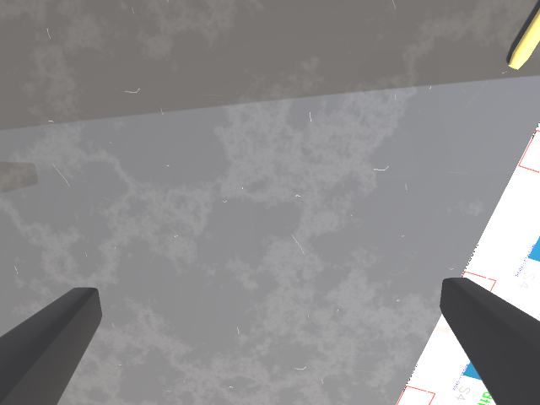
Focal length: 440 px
Identify whichever of pixel (133,388) and pixel (32,102) lies farther from the camera.
A. pixel (32,102)
B. pixel (133,388)
B
I'm wondering how far pixel (104,38) is from the plug at (526,43).
A. 111 millimeters
B. 236 millimeters
C. 162 millimeters
B
Looking at this photo, what's the depth of pixel (104,38)?
A. 250 millimeters
B. 492 millimeters
C. 1903 millimeters
D. 967 millimeters
A
The plug at (526,43) closer than 160 millimeters to the lens?
A. No
B. Yes
A
Distance of pixel (288,38) from the lens?
A. 249 millimeters
B. 353 millimeters
C. 500 millimeters
D. 710 millimeters
A
At what distance from the camera does pixel (396,153) appear?
A. 269 millimeters
B. 538 millimeters
A
